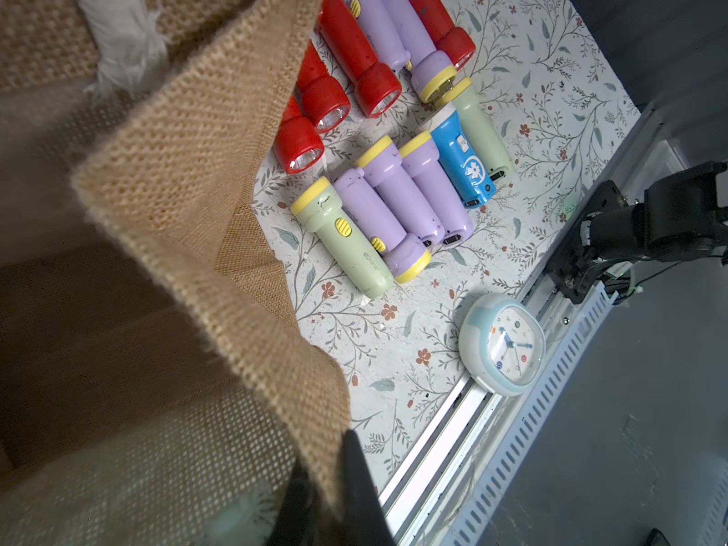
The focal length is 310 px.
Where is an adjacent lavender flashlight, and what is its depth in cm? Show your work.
Pixel: (420, 154)
Opposite edges: (411, 139), (459, 242)
Apparent size = sqrt((459 - 411)**2 + (242 - 139)**2) = 114 px
Real size ~ 12.0 cm
Depth = focal length * real size / apparent size = 310 * 12.0 / 114 = 32.6 cm
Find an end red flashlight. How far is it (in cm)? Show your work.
Pixel: (323, 97)
Opposite edges: (300, 100), (333, 77)
Apparent size = sqrt((333 - 300)**2 + (100 - 77)**2) = 40 px
Real size ~ 3.8 cm
Depth = focal length * real size / apparent size = 310 * 3.8 / 40 = 29.4 cm
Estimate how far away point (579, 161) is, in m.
0.47
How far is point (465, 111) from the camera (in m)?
0.36
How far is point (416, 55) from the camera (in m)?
0.35
